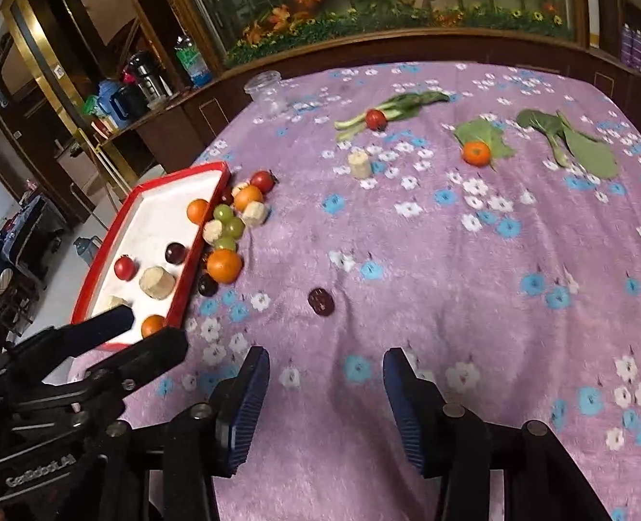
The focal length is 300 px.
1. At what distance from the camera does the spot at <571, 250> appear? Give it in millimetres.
Roughly 207 mm
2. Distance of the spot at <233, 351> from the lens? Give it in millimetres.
Roughly 250 mm
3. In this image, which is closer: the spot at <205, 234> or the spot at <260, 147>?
The spot at <205, 234>
